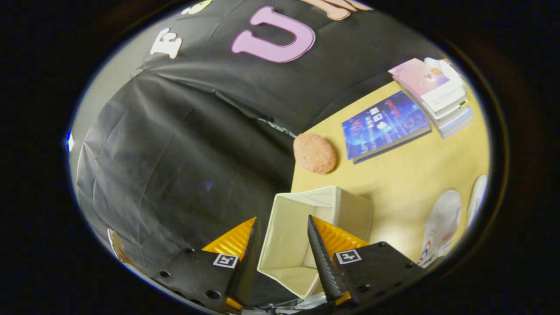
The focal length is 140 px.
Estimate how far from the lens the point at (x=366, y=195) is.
I'd estimate 316 mm.
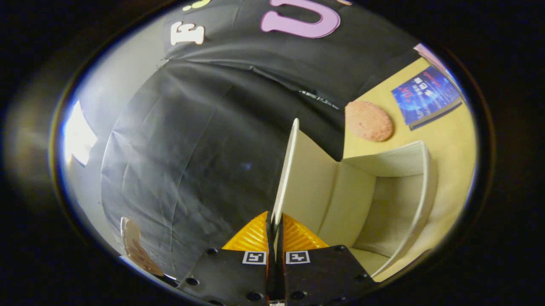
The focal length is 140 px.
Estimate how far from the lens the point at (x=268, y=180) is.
I'd estimate 609 mm.
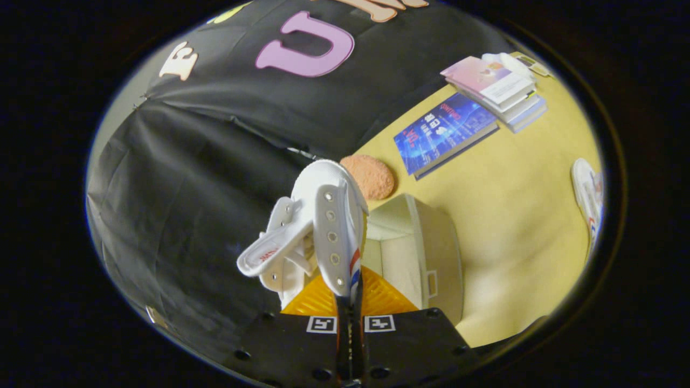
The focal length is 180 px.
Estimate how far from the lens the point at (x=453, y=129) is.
I'd estimate 327 mm.
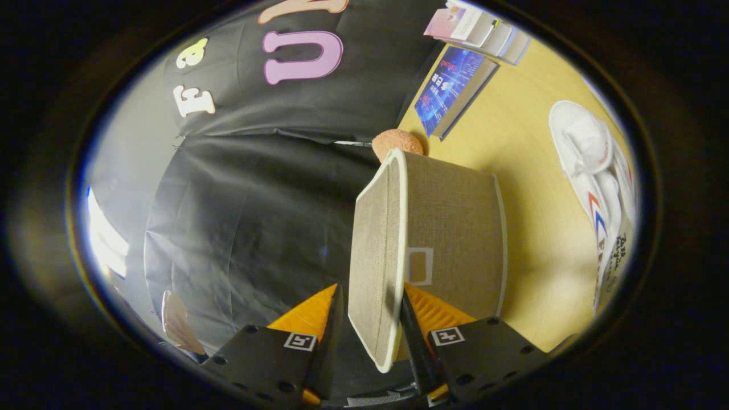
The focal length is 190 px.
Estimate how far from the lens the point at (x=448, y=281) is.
I'd estimate 148 mm.
